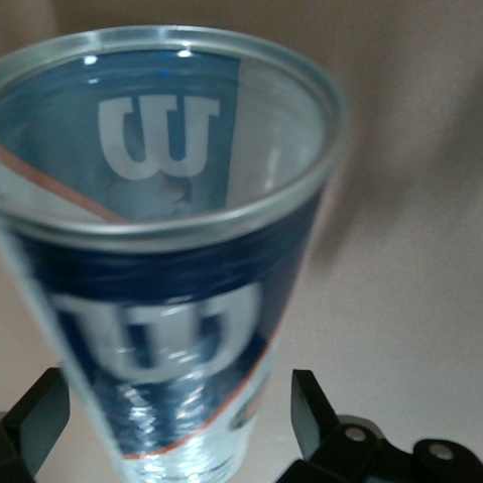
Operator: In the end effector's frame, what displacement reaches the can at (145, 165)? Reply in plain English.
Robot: 8 millimeters left, 91 millimeters up and 31 millimeters back from the fingertips.
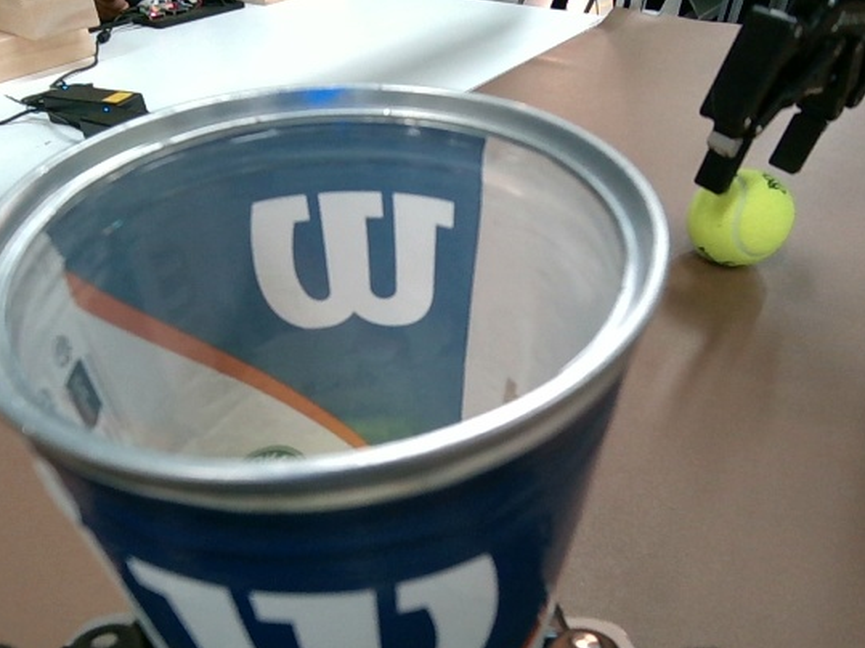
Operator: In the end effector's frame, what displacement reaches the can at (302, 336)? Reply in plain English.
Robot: 12 millimeters left, 70 millimeters up and 15 millimeters back from the fingertips.
